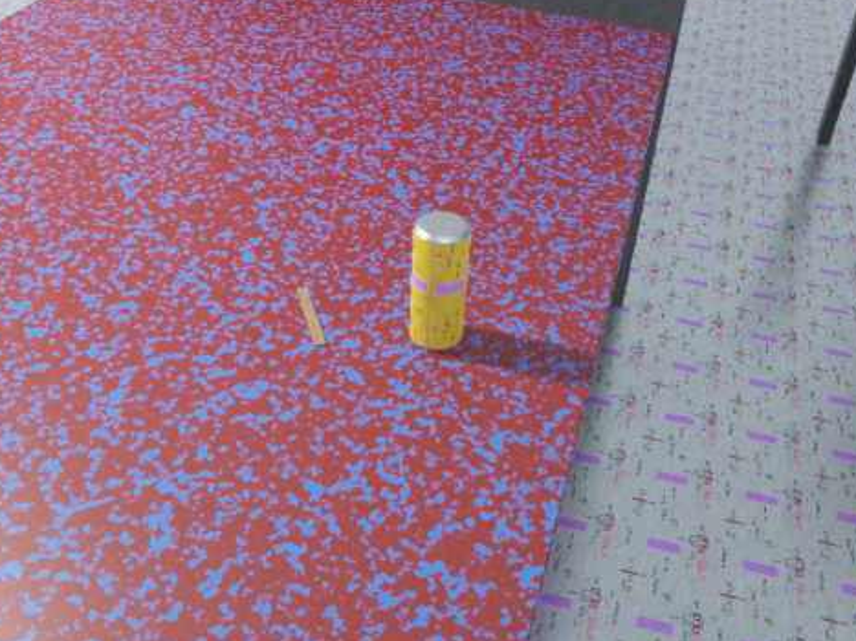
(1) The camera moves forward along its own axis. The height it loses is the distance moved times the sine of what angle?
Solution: ~38°
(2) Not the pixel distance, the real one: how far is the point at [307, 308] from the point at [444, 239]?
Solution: ~19 cm
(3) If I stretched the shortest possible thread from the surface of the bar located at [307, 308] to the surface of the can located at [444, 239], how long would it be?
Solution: ~8 cm
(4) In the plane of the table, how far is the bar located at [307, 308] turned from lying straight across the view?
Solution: ~73°
